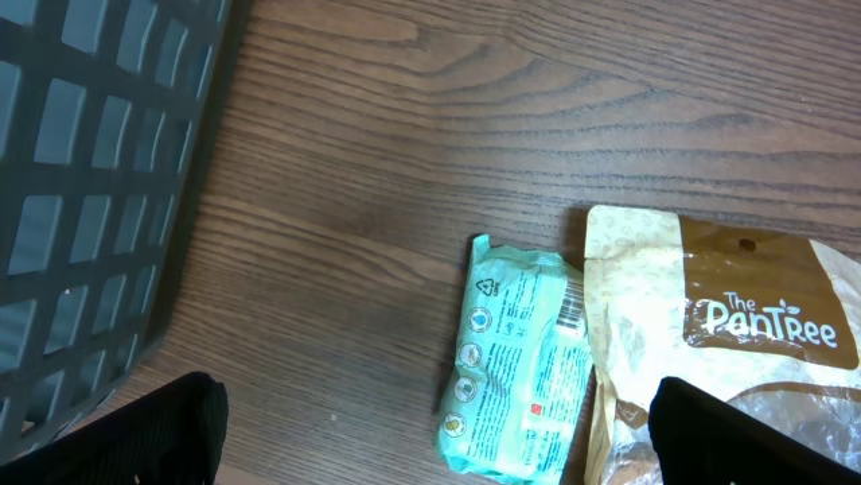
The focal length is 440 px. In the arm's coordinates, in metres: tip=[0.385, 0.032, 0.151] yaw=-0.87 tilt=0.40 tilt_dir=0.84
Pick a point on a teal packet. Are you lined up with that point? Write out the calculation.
Teal packet: pixel (515, 392)
Spot straight below the gripper: (446, 287)
Gap right in the picture ≈ 0.038 m
Gap up in the picture ≈ -0.050 m
Picture right, in the arm's axes = (cos(yaw), sin(yaw)) = (cos(-0.87), sin(-0.87)) = (0.645, -0.764)
Picture up, in the arm's axes = (-sin(yaw), cos(yaw)) = (0.764, 0.645)
Move = gap right · picture right + gap up · picture up = 0.038 · (0.645, -0.764) + (-0.050) · (0.764, 0.645) = (-0.014, -0.061) m
New position = tip + move = (0.385, 0.032) + (-0.014, -0.061) = (0.371, -0.029) m
Distance to move = √((-0.014)² + (-0.061)²) = 0.063 m
Lined up (within 0.02 m)? 0.063 ≥ 0.02, so no
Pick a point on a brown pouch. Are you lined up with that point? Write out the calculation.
Brown pouch: pixel (724, 303)
Spot straight below the gripper: (446, 287)
Gap right in the picture ≈ 0.128 m
Gap up in the picture ≈ 0.002 m
Picture right, in the arm's axes = (cos(yaw), sin(yaw)) = (cos(-0.87), sin(-0.87)) = (0.645, -0.764)
Picture up, in the arm's axes = (-sin(yaw), cos(yaw)) = (0.764, 0.645)
Move = gap right · picture right + gap up · picture up = 0.128 · (0.645, -0.764) + 0.002 · (0.764, 0.645) = (0.084, -0.097) m
New position = tip + move = (0.385, 0.032) + (0.084, -0.097) = (0.469, -0.065) m
Distance to move = √(0.084² + (-0.097)²) = 0.128 m
Lined up (within 0.02 m)? 0.128 ≥ 0.02, so no
